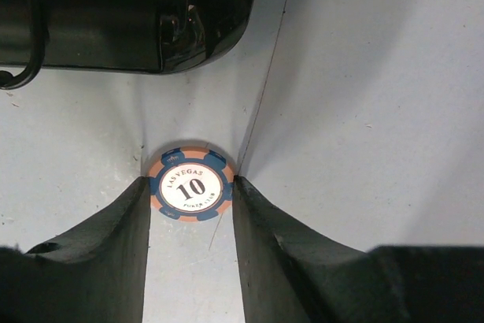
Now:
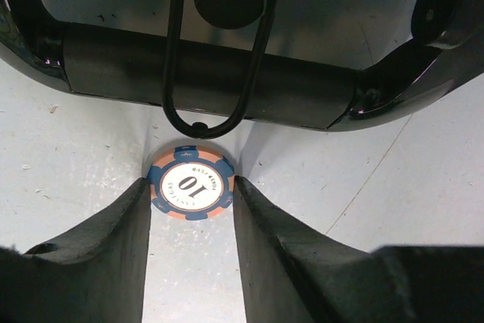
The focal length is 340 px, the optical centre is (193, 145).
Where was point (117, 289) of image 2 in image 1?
on the gripper
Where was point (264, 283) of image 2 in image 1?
on the gripper
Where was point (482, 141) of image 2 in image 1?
[361, 72]
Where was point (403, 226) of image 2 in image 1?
[308, 180]
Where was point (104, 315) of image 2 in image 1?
on the gripper
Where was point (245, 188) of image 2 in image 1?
on the gripper
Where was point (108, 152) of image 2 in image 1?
out of view
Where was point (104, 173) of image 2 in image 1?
out of view
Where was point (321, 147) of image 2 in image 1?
[187, 98]
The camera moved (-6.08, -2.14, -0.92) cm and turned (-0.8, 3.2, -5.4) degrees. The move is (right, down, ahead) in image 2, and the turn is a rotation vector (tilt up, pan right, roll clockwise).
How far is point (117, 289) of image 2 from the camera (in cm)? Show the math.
In image 1: it moves with the camera, so can't triangulate
Depth: about 7.5 cm
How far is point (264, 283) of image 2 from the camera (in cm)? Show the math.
In image 1: it moves with the camera, so can't triangulate
Depth: about 7.9 cm
